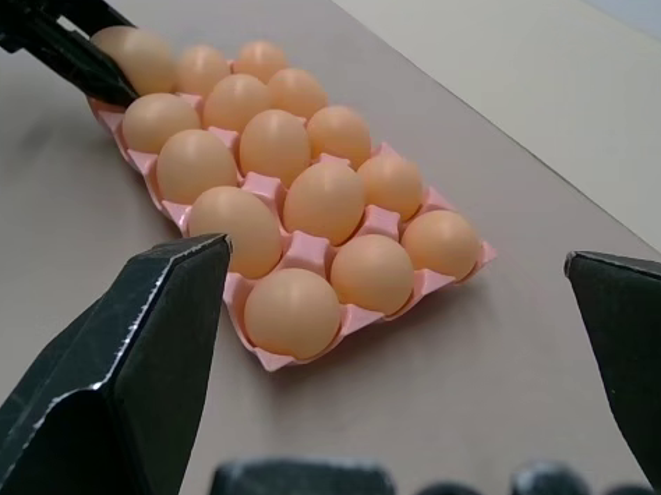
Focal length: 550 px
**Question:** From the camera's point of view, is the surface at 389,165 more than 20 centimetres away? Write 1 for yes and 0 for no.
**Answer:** 1

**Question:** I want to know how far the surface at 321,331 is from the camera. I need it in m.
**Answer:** 0.228

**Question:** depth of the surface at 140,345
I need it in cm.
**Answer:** 6.4

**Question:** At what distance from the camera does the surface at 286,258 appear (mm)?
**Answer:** 256

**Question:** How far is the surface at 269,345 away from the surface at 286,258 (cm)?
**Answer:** 4.7

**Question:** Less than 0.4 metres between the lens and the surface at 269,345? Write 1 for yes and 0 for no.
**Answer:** 1

